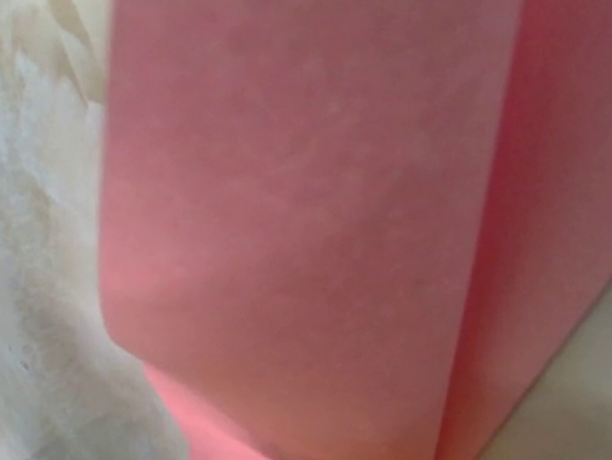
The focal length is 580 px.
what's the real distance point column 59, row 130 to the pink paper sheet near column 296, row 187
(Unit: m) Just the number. 0.067
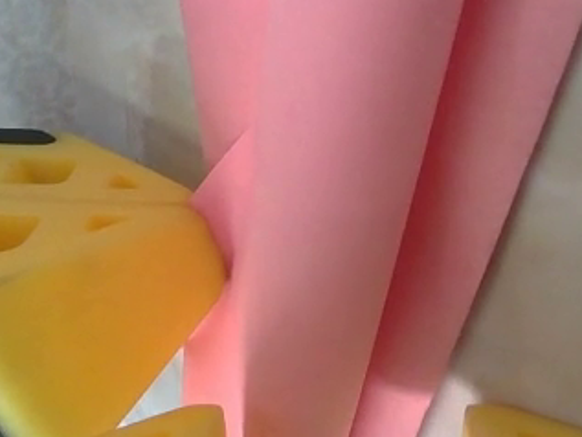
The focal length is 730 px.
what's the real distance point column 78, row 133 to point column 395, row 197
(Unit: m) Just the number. 0.097
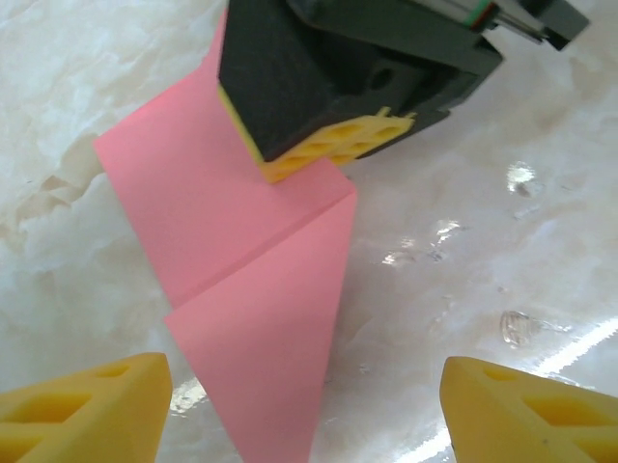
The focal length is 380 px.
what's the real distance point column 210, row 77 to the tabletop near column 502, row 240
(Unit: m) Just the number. 0.151
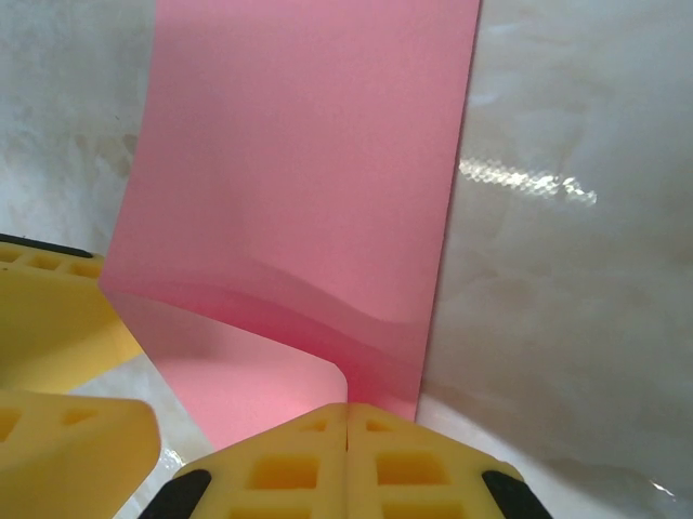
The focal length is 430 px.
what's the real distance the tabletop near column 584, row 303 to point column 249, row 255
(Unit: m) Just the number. 0.083
